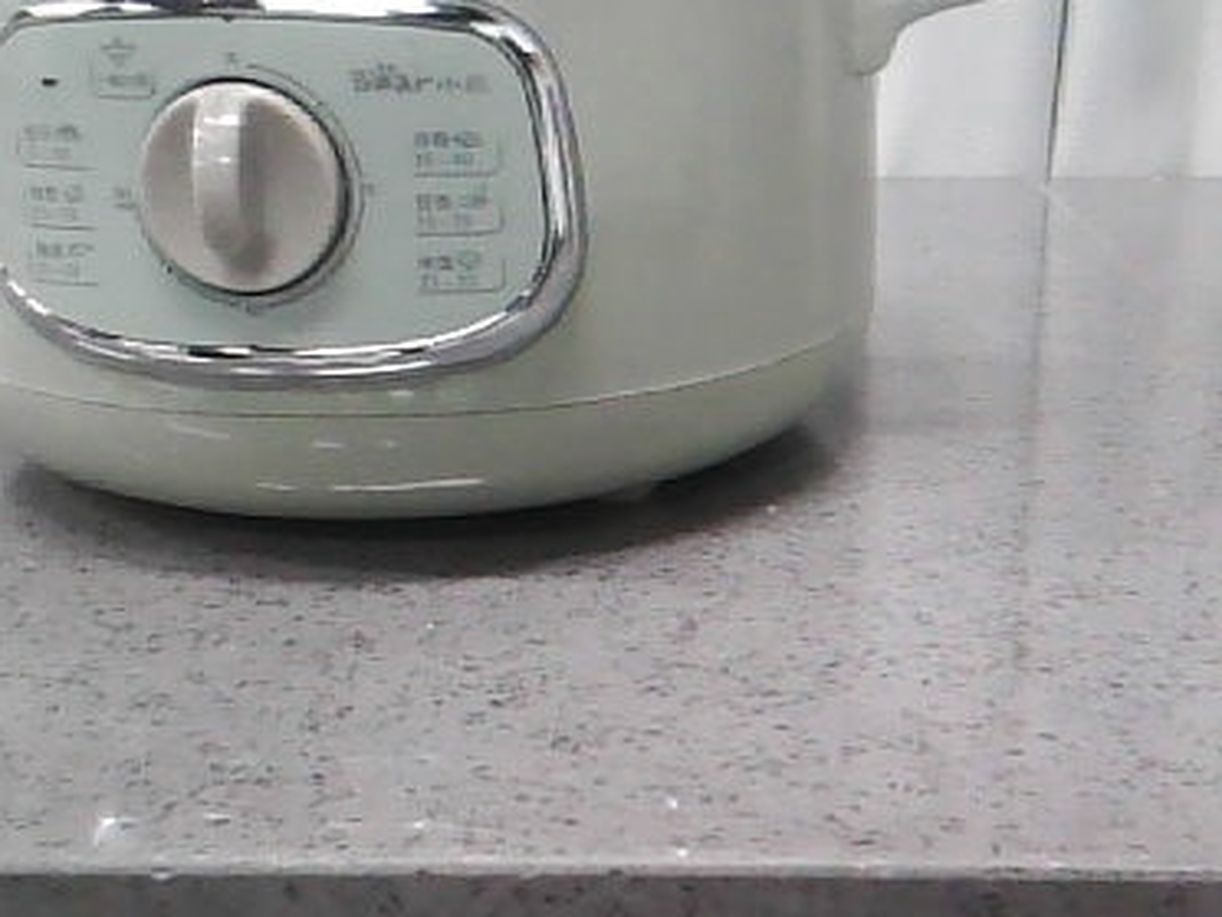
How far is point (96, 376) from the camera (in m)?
0.34
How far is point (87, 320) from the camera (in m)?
0.33
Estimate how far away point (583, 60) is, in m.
0.32
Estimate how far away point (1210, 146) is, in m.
0.84
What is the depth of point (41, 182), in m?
0.32
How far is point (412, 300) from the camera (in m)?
0.32
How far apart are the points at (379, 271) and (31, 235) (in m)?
0.07
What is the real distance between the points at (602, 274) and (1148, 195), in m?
0.58
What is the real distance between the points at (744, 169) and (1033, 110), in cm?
52.2
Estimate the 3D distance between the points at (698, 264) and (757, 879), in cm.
15.1
